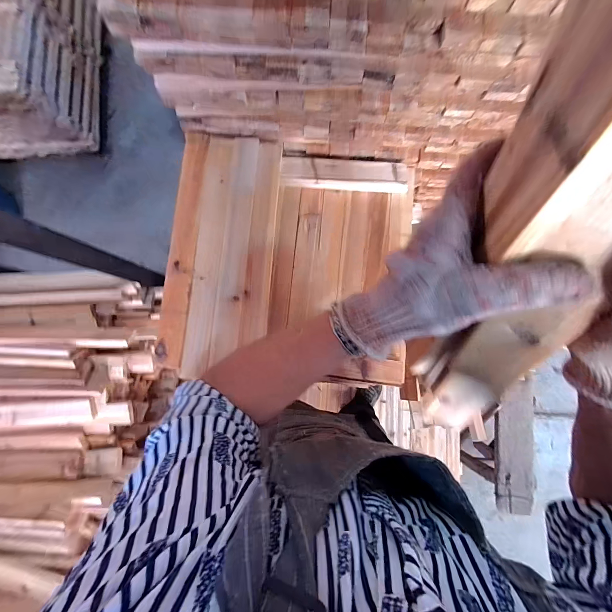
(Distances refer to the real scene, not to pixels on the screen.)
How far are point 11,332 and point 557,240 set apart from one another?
1017 millimetres

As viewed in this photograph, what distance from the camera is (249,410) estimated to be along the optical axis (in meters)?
0.27

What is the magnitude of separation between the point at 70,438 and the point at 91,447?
53mm

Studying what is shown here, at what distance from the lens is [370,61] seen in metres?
0.45

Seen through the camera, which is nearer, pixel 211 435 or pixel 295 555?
pixel 295 555

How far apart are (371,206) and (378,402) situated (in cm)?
92.0

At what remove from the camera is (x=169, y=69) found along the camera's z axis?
47.3 centimetres

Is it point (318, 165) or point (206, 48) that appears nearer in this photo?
point (206, 48)

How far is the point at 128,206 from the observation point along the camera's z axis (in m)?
2.05

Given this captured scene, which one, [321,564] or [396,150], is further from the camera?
[396,150]

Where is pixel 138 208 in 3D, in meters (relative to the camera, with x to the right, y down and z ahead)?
(-1.209, -0.701, 2.098)

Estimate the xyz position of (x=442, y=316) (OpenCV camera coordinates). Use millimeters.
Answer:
(88, 7, 187)

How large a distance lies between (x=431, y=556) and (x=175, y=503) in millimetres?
163

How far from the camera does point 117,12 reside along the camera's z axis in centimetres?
38.4

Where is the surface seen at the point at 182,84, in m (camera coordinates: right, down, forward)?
(-0.214, -0.384, 0.504)

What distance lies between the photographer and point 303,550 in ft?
0.52

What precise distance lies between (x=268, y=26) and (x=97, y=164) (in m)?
1.97

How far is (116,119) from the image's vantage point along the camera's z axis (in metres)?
1.82

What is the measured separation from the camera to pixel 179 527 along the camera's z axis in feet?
0.55

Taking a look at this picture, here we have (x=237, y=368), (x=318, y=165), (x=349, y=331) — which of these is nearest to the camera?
(x=349, y=331)

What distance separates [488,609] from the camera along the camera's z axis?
0.16 metres

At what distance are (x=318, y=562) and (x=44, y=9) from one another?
2.43 metres

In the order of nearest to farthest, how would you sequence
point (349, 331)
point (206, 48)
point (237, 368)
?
point (349, 331)
point (237, 368)
point (206, 48)
